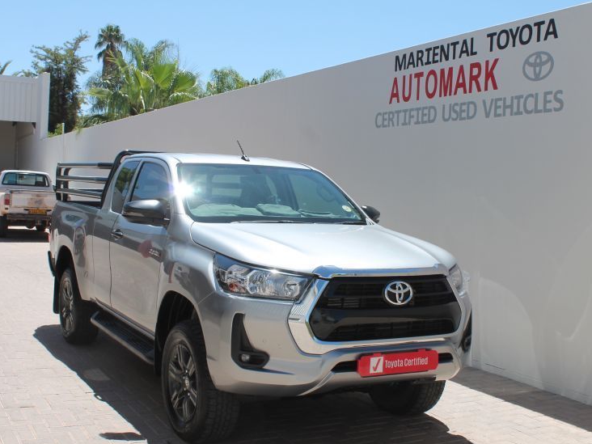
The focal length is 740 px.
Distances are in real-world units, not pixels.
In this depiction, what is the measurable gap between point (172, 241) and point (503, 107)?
3.45m

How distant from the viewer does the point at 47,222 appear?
19.6 m

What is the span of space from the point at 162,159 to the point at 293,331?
2.39 metres

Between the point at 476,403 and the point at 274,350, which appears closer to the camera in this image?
the point at 274,350

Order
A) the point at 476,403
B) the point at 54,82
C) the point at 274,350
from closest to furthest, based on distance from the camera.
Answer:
the point at 274,350 < the point at 476,403 < the point at 54,82

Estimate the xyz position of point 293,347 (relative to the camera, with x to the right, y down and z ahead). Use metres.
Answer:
(-0.01, 0.70, 4.14)

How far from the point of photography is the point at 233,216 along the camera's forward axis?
208 inches

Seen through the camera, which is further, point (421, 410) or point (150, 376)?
point (150, 376)

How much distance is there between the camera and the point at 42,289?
36.6ft

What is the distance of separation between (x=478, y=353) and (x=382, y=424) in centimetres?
207

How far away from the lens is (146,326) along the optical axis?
5411 mm

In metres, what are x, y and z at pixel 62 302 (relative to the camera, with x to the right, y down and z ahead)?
(-2.41, 0.84, 7.65)

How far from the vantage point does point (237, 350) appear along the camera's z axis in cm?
418

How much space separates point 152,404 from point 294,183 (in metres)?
2.07

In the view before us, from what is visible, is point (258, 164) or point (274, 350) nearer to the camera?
point (274, 350)

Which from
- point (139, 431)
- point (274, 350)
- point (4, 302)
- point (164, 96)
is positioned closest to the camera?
point (274, 350)

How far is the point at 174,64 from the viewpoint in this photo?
101ft

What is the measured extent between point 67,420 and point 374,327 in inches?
92.5

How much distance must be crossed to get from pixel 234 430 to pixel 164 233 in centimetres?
144

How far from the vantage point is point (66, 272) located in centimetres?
756

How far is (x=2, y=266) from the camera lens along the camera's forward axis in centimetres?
1363

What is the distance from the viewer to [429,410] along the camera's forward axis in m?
5.67

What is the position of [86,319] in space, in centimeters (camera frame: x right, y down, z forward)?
(-205, 95, 724)
